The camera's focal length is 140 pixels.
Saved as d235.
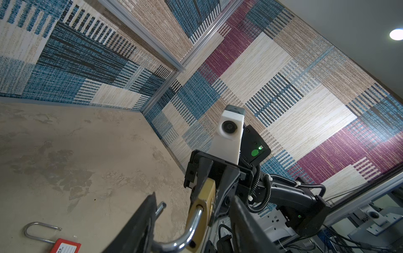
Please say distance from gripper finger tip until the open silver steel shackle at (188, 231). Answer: The separation between the fingertips and the open silver steel shackle at (188, 231) measures 0.022 m.
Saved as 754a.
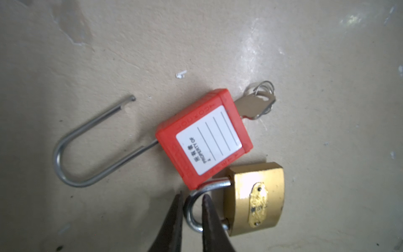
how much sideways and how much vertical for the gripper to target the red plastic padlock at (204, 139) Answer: Lining the jaws up with the red plastic padlock at (204, 139) requires a translation of 0.007 m right and 0.044 m up.
